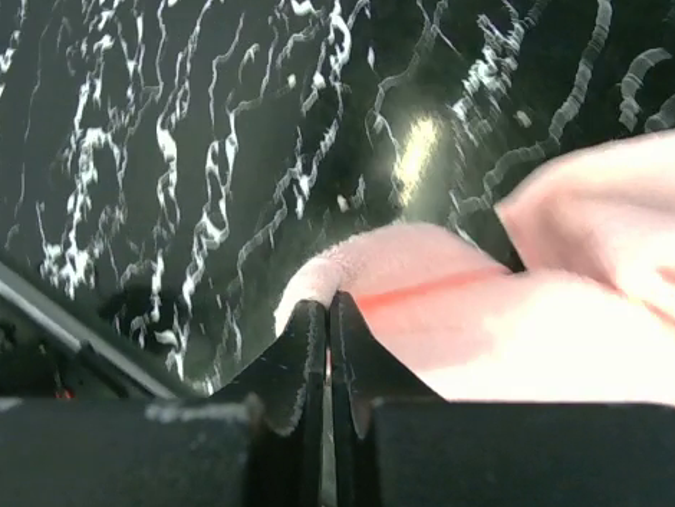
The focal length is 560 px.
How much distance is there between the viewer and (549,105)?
30.8 cm

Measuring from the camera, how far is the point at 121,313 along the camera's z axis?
0.49 m

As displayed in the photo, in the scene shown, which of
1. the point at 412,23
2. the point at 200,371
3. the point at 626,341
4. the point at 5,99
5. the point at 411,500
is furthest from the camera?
the point at 5,99

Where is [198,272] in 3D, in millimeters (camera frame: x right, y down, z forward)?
(-109, 14, 441)

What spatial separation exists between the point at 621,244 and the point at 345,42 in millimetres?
204

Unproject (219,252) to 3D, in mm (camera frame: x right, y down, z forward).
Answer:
(-90, -1, 429)

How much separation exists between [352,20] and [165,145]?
17.9 cm

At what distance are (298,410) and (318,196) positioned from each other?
314 mm

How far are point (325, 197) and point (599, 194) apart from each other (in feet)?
0.56

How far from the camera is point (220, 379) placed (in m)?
0.45

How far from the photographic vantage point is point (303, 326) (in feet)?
0.38

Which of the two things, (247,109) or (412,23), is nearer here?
(412,23)

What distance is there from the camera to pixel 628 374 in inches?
10.62

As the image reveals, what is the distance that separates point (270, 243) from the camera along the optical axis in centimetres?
40.6

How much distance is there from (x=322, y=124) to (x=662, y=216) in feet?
0.68

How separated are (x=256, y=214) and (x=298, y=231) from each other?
3.6 cm

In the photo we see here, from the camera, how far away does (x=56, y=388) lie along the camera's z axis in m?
0.52

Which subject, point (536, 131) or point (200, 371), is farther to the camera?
point (200, 371)

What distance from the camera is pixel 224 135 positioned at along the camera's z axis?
40.9cm

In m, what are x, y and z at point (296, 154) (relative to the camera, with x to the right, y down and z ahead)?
(-0.028, -0.068, 0.385)

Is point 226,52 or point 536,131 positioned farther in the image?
point 226,52

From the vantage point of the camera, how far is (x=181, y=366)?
1.531 ft

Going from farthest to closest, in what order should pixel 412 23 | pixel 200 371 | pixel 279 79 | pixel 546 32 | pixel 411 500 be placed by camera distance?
pixel 200 371 → pixel 279 79 → pixel 412 23 → pixel 546 32 → pixel 411 500
